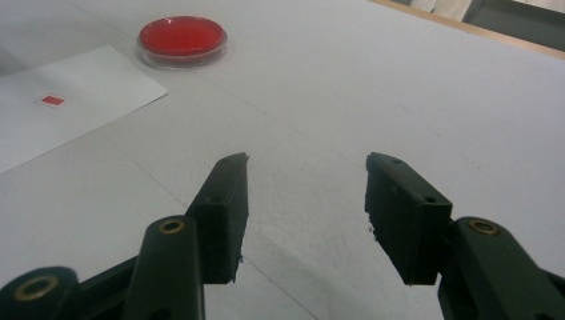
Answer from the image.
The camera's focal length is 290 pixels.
10 centimetres: is point x=289, y=263 farther than that from the camera?
(a) No
(b) Yes
(b)
35 centimetres: is point x=423, y=140 farther than that from the camera?
(a) No
(b) Yes
(a)
3 centimetres: is point x=447, y=258 farther than that from the camera?
(a) No
(b) Yes
(b)
